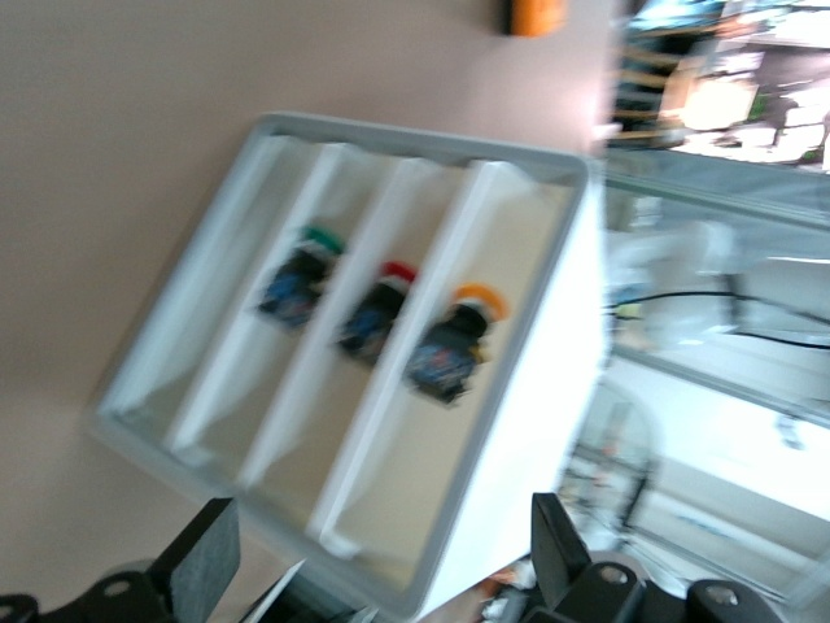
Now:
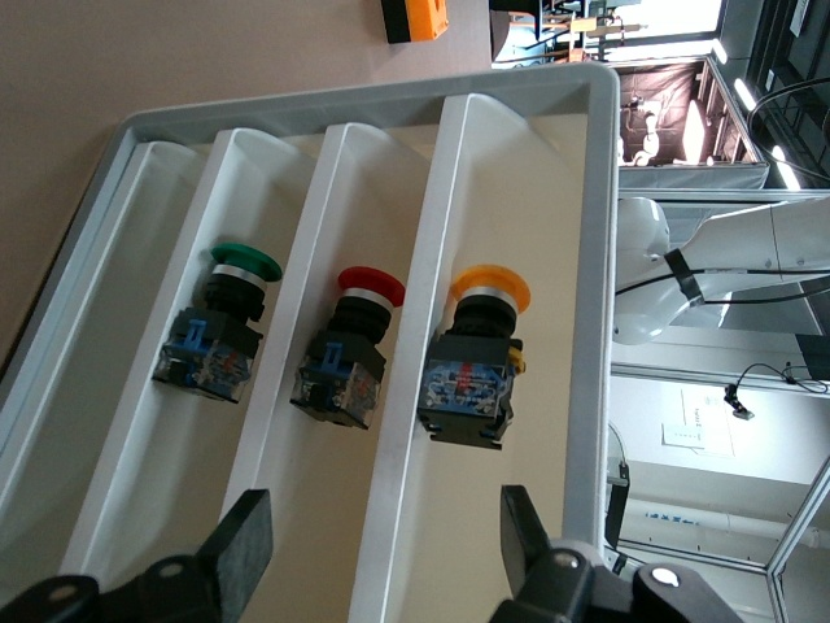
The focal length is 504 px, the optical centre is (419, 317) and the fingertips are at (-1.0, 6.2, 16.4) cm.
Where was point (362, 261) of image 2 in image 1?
[405, 256]
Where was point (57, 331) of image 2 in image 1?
[194, 264]
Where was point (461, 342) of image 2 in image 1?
[448, 332]
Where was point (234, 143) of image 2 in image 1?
[332, 155]
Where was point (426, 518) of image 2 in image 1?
[396, 441]
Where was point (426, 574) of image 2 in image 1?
[386, 482]
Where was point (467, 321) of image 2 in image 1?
[457, 319]
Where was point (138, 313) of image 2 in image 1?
[245, 257]
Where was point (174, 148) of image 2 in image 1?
[295, 142]
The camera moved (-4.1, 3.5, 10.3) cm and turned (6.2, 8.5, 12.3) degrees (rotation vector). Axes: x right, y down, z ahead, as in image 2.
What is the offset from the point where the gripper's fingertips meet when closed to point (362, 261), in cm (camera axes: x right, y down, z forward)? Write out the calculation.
Same point in image 1: (405, 256)
Lens distortion: small
Without the rotation = (405, 256) rotated by (-6.2, -8.5, -12.3) degrees = (323, 322)
Shift in y = 322 − 261 = 61 px
Pixels from centre = 322 − 317 = 5 px
Depth = (focal length × move down − pixels from centre × move ahead) / shift = (504 × 3.5 − 5 × 10.3) / 61 = (1764 − 51.5) / 61 = 1712.5 / 61 = 28.1 cm
Right of the camera = (x − centre x) × depth / focal length = (362 − 419) × 28.1 / 504 = -3.2 cm
Down from the camera = (y − centre y) × depth / focal length = (261 − 317) × 28.1 / 504 = -3.1 cm
Offset = (right, down, depth) − fingertips = (-3.2, -3.1, 28.1) − (-1.0, 6.2, 16.4) = (-2.2, -9.3, 11.7) cm
Between the fingers? no
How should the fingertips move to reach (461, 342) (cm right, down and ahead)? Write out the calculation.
Same point in image 1: (448, 332)
Lens distortion: small
Without the rotation = (448, 332) rotated by (-6.2, -8.5, -12.3) degrees = (382, 388)
Shift in x = 382 − 461 = -79 px
Pixels from centre = 382 − 419 = -37 px
Depth = (focal length × move right − pixels from centre × move ahead) / shift = (504 × (-4.1) − (-37) × 10.3) / (-79) = (-2066.4 − (-381.1)) / (-79) = -1685.3 / (-79) = 21.3 cm
Right of the camera = (x − centre x) × depth / focal length = (461 − 419) × 21.3 / 504 = 1.8 cm
Down from the camera = (y − centre y) × depth / focal length = (342 − 317) × 21.3 / 504 = 1.1 cm
Offset = (right, down, depth) − fingertips = (1.8, 1.1, 21.3) − (-1.0, 6.2, 16.4) = (2.8, -5.1, 4.9) cm
Between the fingers? no
